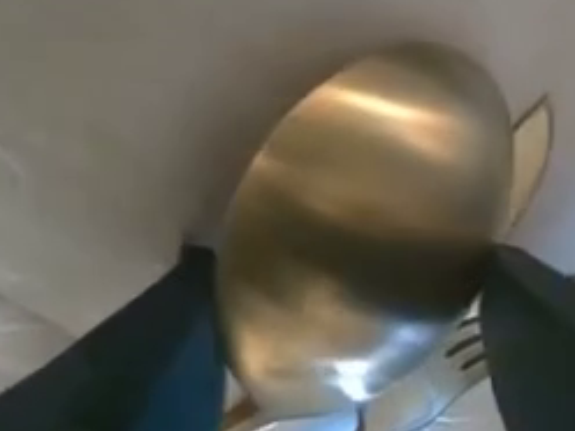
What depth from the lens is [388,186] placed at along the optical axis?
9.4cm

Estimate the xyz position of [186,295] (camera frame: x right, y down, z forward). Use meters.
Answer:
(-0.012, 0.009, 0.090)

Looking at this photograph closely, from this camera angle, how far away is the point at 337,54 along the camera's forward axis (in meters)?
0.09

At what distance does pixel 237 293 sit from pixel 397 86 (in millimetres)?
33

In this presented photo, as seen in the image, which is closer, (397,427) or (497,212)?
(497,212)

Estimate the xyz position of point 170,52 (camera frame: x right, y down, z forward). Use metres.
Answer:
(-0.014, -0.019, 0.087)

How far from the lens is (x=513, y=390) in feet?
0.31

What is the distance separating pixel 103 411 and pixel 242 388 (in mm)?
44

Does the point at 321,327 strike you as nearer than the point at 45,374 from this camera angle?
No

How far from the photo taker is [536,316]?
0.09 meters

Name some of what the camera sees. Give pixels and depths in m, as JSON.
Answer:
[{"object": "gold spoon", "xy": [362, 209], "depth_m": 0.094}]

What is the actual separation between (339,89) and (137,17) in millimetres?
26

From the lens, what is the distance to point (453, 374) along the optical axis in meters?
0.13

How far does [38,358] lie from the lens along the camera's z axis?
110 millimetres

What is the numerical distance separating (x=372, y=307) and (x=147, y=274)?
3.2 cm

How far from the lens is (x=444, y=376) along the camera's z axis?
133mm

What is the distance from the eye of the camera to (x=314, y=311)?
98 mm
